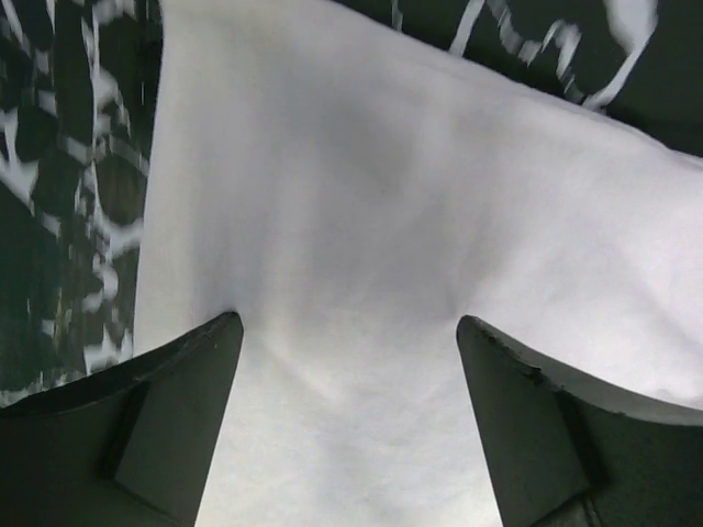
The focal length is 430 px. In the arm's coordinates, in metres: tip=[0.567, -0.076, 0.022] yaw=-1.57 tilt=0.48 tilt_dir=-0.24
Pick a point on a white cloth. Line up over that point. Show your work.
White cloth: at (359, 189)
Going straight down, the gripper lands at: (346, 315)
Gap right in the image ≈ 0.004 m
Gap up in the image ≈ 0.046 m
Image right, in the arm's axes = (cos(yaw), sin(yaw)) = (cos(-1.57), sin(-1.57)) = (0.001, -1.000)
Image up, in the arm's axes = (-sin(yaw), cos(yaw)) = (1.000, 0.001)
Move = gap right * image right + gap up * image up = 0.004 * (0.001, -1.000) + 0.046 * (1.000, 0.001) = (0.046, -0.004) m
Target = tip + move = (0.567, -0.076) + (0.046, -0.004) = (0.613, -0.080) m
Distance to move = sqrt(0.046^2 + (-0.004)^2) = 0.046 m
Already lined up (within 0.02 m)? 0.046 >= 0.02, so no
